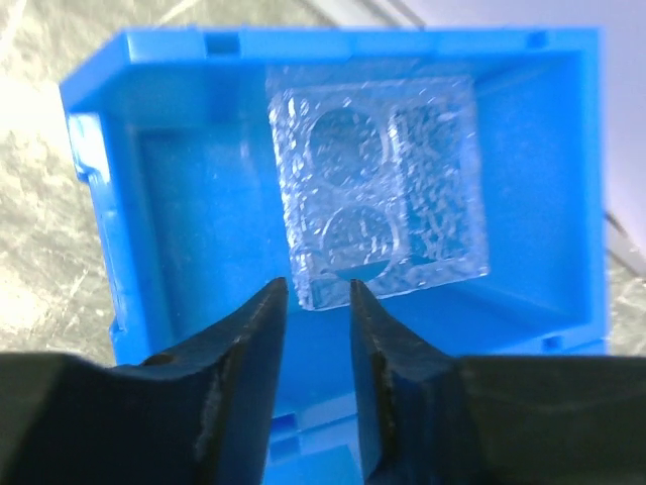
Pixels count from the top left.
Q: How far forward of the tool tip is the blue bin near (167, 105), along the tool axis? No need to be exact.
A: 3 inches
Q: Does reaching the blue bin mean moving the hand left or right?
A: left
